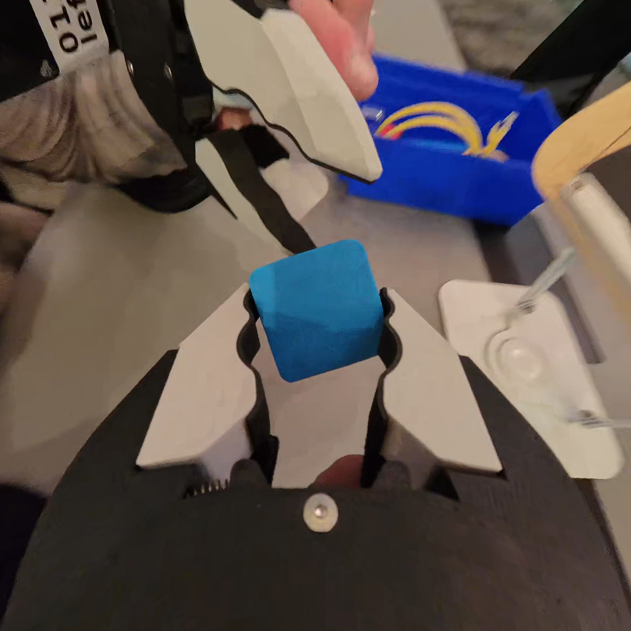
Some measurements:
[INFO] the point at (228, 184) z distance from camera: 15 cm
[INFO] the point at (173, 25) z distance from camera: 11 cm
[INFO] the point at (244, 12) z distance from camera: 9 cm
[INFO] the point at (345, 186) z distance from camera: 45 cm
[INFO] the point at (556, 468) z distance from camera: 6 cm
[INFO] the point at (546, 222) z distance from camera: 46 cm
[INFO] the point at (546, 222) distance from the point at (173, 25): 56 cm
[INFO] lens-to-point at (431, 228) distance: 43 cm
